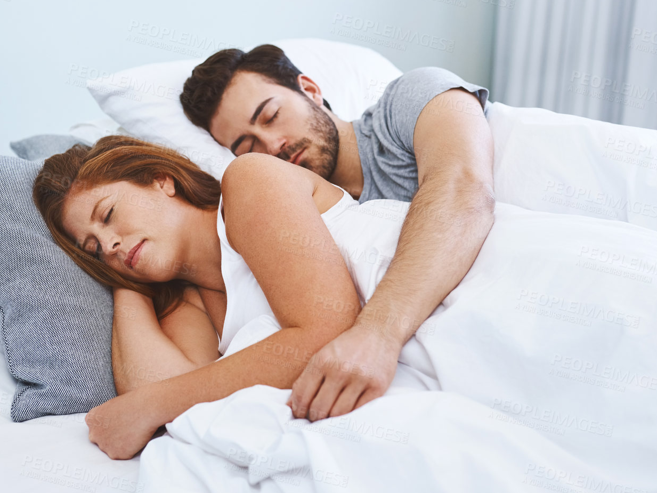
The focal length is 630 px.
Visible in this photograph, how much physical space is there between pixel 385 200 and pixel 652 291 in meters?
0.57

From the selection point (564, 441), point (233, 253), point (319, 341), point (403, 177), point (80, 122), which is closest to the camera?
point (564, 441)

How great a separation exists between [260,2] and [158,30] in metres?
0.40

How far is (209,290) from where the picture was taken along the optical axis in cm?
134

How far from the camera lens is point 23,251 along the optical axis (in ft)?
3.81

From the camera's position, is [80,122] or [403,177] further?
[80,122]

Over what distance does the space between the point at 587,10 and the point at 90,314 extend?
2.25 m

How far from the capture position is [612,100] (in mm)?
2480

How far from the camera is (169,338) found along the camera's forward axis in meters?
1.25

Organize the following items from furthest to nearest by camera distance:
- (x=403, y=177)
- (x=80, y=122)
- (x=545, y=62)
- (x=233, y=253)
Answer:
(x=545, y=62) → (x=80, y=122) → (x=403, y=177) → (x=233, y=253)

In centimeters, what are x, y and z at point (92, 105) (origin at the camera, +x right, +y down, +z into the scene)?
(-73, -43, 198)

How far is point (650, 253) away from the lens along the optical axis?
854mm

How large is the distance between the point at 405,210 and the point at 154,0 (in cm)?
123

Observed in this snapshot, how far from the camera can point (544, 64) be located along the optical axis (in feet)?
8.87

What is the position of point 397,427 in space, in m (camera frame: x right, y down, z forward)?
(0.08, 0.21, 0.74)

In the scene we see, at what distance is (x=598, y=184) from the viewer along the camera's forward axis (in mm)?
1188

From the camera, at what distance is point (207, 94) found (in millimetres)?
1592

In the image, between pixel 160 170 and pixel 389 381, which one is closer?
pixel 389 381

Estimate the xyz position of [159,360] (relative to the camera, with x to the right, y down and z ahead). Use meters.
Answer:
(-0.30, 0.20, 1.11)

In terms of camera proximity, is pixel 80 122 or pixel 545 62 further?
pixel 545 62

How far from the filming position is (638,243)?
885 mm

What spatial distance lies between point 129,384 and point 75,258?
28 cm

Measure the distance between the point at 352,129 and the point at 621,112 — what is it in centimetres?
139
